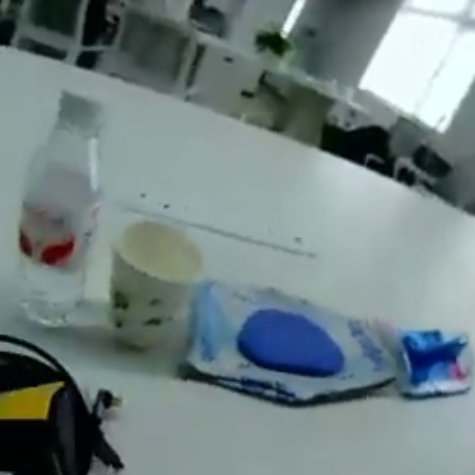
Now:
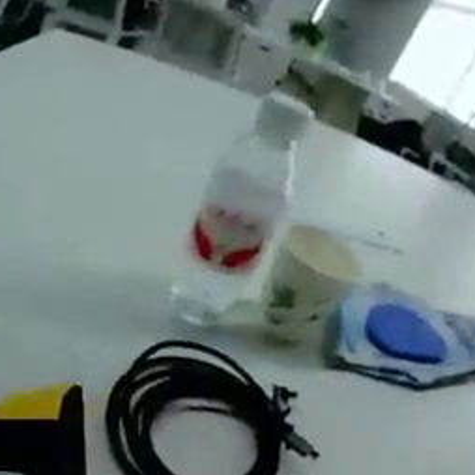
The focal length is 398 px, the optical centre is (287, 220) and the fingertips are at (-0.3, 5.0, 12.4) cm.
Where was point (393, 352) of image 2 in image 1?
[268, 363]
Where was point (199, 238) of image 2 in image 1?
[21, 235]
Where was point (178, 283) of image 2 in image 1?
[20, 282]
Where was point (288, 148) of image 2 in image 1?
[95, 136]
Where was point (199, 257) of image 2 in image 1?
[24, 254]
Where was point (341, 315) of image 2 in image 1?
[198, 320]
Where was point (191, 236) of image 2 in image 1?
[19, 233]
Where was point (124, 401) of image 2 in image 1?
out of view
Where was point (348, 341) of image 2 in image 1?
[206, 348]
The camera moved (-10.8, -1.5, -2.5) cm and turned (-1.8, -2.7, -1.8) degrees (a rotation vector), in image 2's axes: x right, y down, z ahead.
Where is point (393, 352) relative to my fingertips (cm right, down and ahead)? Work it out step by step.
In image 1: (268, 363)
Lens distortion: too large to triangulate
Estimated depth ≈ 35.7 cm
Right of the camera ≈ 10.2 cm
Down from the camera ≈ 12.7 cm
Offset = (right, down, depth) − fingertips = (10.2, 12.7, 35.7) − (-0.3, 5.0, 12.4) = (10.5, 7.7, 23.3) cm
Between the fingers? no
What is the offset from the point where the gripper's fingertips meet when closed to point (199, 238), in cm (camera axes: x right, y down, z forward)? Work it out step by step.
In image 1: (21, 235)
Lens distortion: too large to triangulate
Estimated depth ≈ 25.4 cm
Right of the camera = (x − centre x) × depth / focal length = (199 − 287) × 25.4 / 398 = -5.6 cm
Down from the camera = (y − centre y) × depth / focal length = (238 − 220) × 25.4 / 398 = 1.1 cm
Offset = (right, down, depth) − fingertips = (-5.6, 1.1, 25.4) − (-0.3, 5.0, 12.4) = (-5.3, -3.9, 13.0) cm
Between the fingers? no
